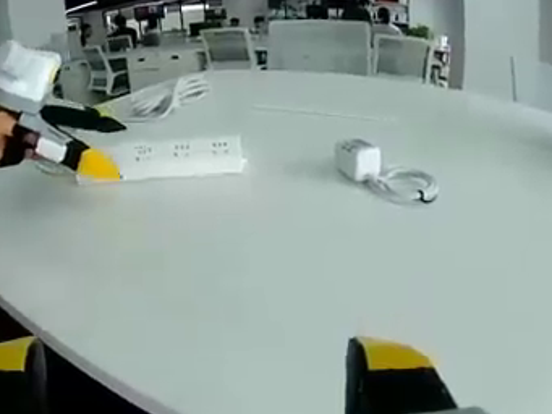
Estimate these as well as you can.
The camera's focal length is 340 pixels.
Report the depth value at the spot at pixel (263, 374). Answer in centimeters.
About 16.6 centimeters.
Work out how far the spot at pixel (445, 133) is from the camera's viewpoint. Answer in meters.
Around 0.543 meters.
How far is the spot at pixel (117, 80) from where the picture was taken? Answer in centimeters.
303.4 centimeters, roughly.
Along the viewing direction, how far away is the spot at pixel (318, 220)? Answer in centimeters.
29.9 centimeters.
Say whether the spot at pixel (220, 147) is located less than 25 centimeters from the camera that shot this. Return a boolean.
False
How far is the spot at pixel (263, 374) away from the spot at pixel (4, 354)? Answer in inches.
Somewhere around 5.0 inches.
